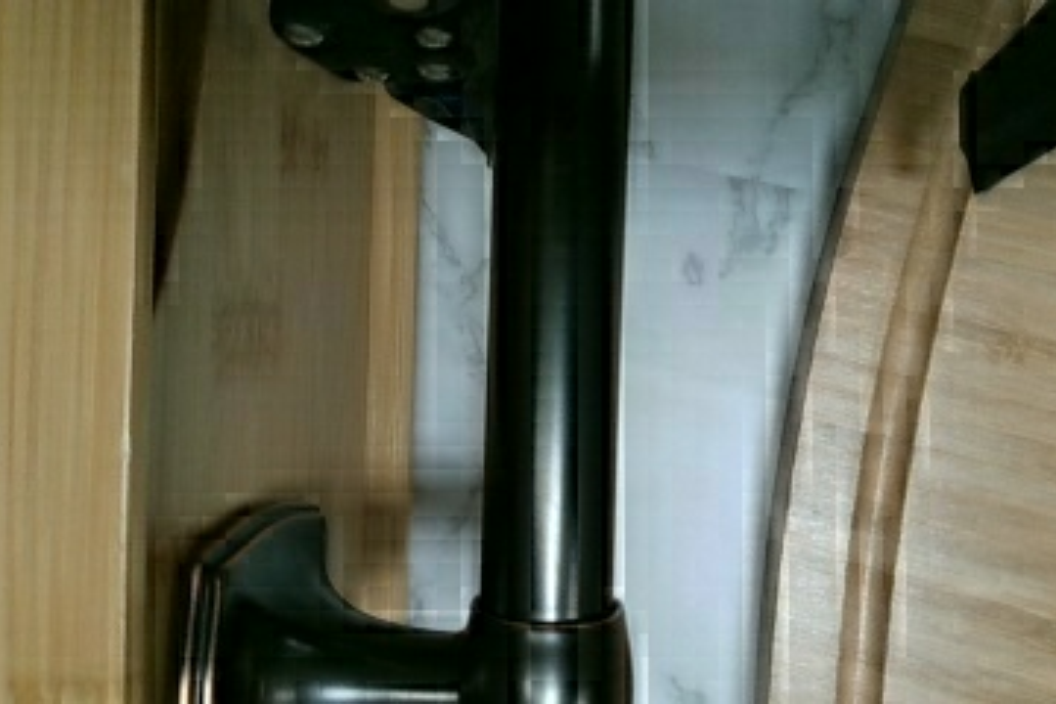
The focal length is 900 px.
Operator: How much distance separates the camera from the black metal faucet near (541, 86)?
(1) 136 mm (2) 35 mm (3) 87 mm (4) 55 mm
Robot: (1) 136 mm
